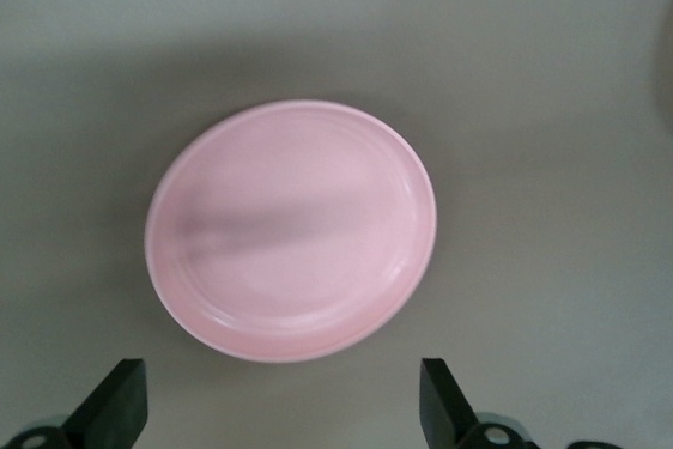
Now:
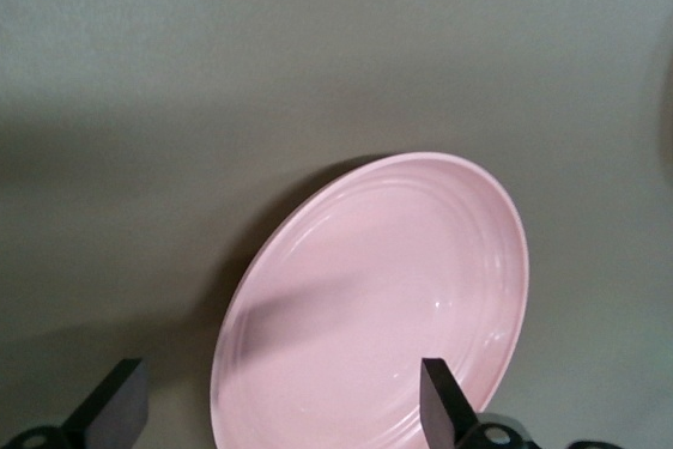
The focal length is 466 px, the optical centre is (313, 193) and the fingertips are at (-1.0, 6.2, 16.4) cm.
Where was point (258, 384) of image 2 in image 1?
[200, 278]
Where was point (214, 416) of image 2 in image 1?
[161, 294]
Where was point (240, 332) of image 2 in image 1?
[170, 240]
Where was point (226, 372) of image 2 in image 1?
[166, 269]
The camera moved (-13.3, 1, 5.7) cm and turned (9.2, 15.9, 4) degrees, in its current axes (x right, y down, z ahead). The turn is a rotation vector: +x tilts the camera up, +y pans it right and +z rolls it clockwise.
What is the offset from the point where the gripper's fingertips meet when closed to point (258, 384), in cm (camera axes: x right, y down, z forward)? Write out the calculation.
Same point in image 1: (200, 278)
Lens distortion: small
Corrected for the turn = (200, 278) rotated by (-9.2, -15.9, -4) degrees = (50, 388)
Parallax in x = 50 − 258 = -208 px
Pixels from centre = 50 − 313 = -263 px
Depth = (focal length × move right − pixels from centre × move ahead) / parallax = (466 × (-13.3) − (-263) × 5.7) / (-208) = (-6197.8 − (-1499.1)) / (-208) = -4698.7 / (-208) = 22.6 cm
Right of the camera = (x − centre x) × depth / focal length = (258 − 313) × 22.6 / 466 = -2.7 cm
Down from the camera = (y − centre y) × depth / focal length = (384 − 193) × 22.6 / 466 = 9.3 cm
From the fingertips = (right, down, depth) − fingertips = (-2.7, 9.3, 22.6) − (-1.0, 6.2, 16.4) = (-1.7, 3.1, 6.2) cm
Would the fingertips close on that exact spot? no
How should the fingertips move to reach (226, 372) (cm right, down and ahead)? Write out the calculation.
Same point in image 1: (166, 269)
Lens distortion: small
Corrected for the turn = (166, 269) rotated by (-9.2, -15.9, -4) degrees = (4, 384)
Parallax in x = 4 − 226 = -222 px
Pixels from centre = 4 − 313 = -309 px
Depth = (focal length × move right − pixels from centre × move ahead) / parallax = (466 × (-13.3) − (-309) × 5.7) / (-222) = (-6197.8 − (-1761.3)) / (-222) = -4436.5 / (-222) = 20.0 cm
Right of the camera = (x − centre x) × depth / focal length = (226 − 313) × 20.0 / 466 = -3.7 cm
Down from the camera = (y − centre y) × depth / focal length = (372 − 193) × 20.0 / 466 = 7.7 cm
From the fingertips = (right, down, depth) − fingertips = (-3.7, 7.7, 20.0) − (-1.0, 6.2, 16.4) = (-2.7, 1.5, 3.6) cm
Would the fingertips close on that exact spot? no
